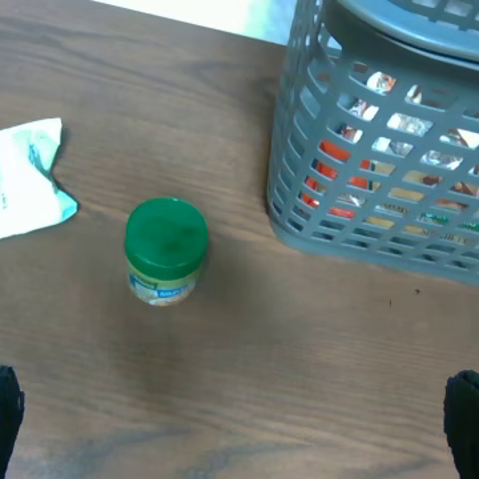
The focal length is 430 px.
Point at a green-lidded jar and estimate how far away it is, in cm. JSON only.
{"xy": [168, 228], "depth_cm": 34.4}
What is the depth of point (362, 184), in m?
0.340
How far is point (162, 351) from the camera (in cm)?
37.6
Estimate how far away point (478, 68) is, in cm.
20.6
